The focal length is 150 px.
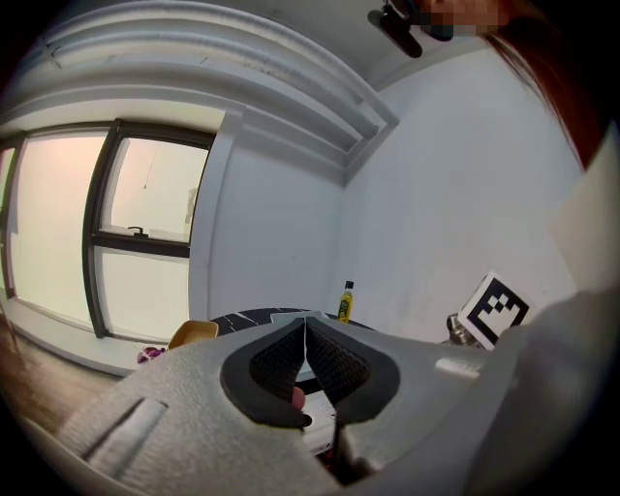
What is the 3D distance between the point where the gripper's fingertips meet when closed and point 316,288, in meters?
1.078

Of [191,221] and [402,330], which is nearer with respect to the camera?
[402,330]

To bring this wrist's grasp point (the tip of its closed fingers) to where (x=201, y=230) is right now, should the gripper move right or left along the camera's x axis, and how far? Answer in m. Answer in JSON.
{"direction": "left", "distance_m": 0.589}

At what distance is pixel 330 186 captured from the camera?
1145 millimetres

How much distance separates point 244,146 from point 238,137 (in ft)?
0.253

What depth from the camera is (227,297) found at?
31.41 inches

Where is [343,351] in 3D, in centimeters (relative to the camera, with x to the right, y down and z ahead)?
(1.7, 5.5, 6.6)

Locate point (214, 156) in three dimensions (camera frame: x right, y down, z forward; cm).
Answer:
(-53.8, -51.0, 66.3)

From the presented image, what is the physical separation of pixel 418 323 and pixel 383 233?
1.848 ft

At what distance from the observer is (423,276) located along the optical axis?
2.109 feet

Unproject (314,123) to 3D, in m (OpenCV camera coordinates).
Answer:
(0.036, -0.984, 0.965)

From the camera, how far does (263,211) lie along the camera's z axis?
0.882 meters

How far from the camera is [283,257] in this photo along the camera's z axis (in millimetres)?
977

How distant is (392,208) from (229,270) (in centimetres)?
107.3

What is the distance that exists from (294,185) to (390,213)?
67.3cm

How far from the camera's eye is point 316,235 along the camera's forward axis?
3.628 ft

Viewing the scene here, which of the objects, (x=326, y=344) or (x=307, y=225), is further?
(x=307, y=225)

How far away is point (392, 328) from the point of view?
729 millimetres

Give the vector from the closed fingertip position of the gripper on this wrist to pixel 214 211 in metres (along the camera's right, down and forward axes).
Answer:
(-0.531, -0.245, 0.600)

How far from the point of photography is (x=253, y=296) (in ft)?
2.902

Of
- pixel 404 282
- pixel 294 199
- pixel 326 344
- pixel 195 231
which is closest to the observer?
pixel 326 344

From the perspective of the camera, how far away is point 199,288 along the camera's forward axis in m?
0.692

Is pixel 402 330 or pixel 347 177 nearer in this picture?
pixel 402 330

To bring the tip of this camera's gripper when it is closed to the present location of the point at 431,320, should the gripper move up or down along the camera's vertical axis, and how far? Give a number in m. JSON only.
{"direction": "down", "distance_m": 0.319}

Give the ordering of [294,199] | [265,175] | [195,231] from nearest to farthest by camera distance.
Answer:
[195,231]
[265,175]
[294,199]

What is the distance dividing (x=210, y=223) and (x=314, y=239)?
702 mm

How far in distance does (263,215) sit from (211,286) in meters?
0.529
